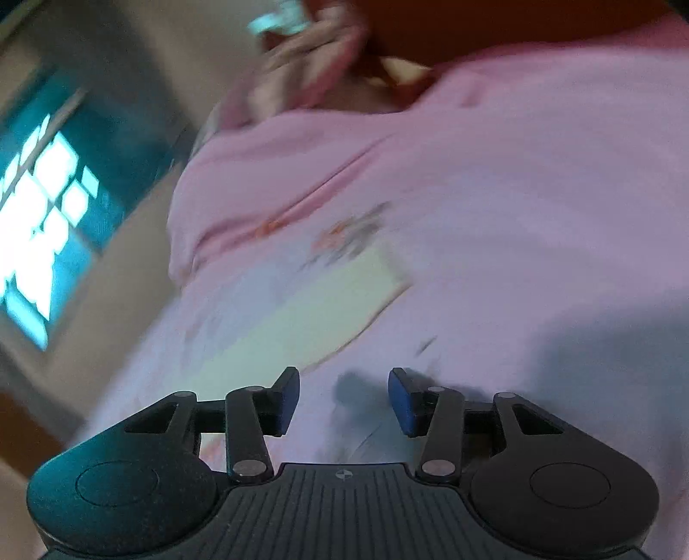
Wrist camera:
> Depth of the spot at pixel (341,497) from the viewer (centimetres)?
4.9 centimetres.
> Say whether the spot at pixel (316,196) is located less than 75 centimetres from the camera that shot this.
Yes.
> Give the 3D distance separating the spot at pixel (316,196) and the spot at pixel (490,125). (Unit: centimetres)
23.7 centimetres.
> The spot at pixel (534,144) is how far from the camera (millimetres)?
166 millimetres.
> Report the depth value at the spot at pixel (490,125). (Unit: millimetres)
222 millimetres.
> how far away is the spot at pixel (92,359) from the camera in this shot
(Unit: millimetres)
1415 millimetres.
